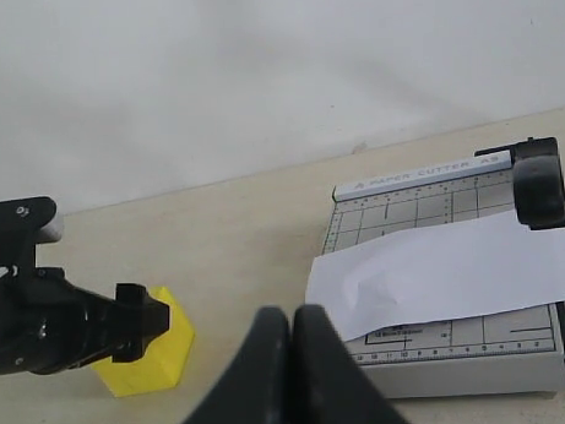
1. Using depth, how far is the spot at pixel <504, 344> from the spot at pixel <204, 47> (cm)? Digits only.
48.2
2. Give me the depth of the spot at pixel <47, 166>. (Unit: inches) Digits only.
34.8
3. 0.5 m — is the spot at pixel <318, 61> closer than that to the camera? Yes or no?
No.
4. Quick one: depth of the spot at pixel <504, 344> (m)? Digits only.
0.365
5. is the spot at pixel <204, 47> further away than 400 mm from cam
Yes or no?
Yes.
